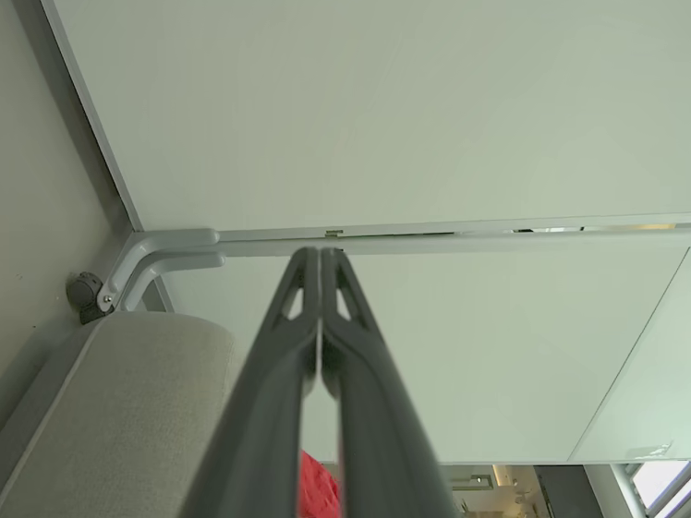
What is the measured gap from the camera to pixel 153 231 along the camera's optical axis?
911 millimetres

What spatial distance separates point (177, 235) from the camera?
914 millimetres

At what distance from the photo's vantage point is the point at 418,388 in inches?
51.04

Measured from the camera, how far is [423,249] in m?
0.959

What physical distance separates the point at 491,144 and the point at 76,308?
0.802 meters

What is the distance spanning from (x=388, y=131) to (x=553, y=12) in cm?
29.0

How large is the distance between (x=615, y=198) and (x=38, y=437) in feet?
3.307

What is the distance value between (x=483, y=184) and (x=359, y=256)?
11.10 inches

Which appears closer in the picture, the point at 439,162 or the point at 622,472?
the point at 439,162

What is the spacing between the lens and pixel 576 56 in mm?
695

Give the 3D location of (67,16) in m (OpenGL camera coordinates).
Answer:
(-0.421, 0.370, -0.630)

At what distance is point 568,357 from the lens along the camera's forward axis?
47.62 inches

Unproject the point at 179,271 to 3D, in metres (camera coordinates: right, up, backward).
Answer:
(-0.370, -0.030, -0.990)

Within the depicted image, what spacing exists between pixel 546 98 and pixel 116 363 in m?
0.771

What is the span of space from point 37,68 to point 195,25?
0.291 metres

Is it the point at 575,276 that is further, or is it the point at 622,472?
the point at 622,472

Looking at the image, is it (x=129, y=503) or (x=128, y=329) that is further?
(x=128, y=329)

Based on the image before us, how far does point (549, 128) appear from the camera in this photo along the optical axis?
777 millimetres

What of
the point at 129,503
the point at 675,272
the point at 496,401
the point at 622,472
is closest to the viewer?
the point at 129,503

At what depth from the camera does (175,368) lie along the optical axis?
62.1 centimetres

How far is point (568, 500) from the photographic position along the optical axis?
13.400 feet

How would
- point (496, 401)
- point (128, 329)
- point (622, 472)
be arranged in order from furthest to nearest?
point (622, 472)
point (496, 401)
point (128, 329)

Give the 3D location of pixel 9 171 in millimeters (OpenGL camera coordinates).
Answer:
(-506, 132, -631)
